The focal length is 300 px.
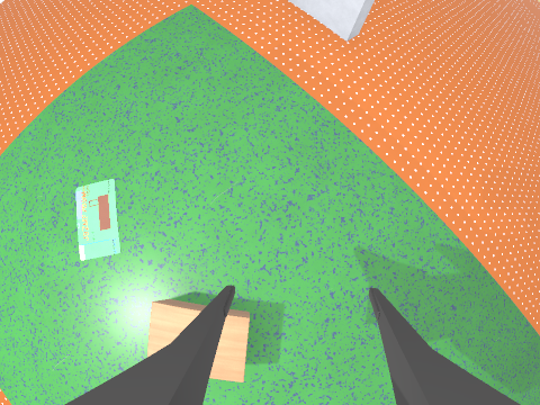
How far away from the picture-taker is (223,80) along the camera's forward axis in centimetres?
36.1

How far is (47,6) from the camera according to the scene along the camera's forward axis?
1214 millimetres

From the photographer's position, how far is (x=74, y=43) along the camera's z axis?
113.5cm

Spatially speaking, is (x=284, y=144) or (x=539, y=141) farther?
(x=539, y=141)

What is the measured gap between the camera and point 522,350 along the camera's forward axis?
0.951 feet

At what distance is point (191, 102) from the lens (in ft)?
1.144

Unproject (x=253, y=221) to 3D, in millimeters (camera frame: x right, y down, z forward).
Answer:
(-17, 20, 316)

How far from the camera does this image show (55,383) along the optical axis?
0.244 metres

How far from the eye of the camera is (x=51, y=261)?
283 millimetres

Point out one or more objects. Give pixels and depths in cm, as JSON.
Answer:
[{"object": "block", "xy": [230, 341], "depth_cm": 22.6}, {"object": "card", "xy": [97, 219], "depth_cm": 30.0}]

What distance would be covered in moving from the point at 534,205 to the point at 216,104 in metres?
1.613

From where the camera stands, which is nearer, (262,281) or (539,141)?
(262,281)

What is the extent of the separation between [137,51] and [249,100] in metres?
0.191

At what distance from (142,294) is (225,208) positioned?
128 millimetres

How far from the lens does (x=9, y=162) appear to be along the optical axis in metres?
0.308

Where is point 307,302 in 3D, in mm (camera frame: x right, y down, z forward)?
(38, 103, 297)

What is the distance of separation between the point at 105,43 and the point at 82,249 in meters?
1.306

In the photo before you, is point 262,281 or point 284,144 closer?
point 262,281
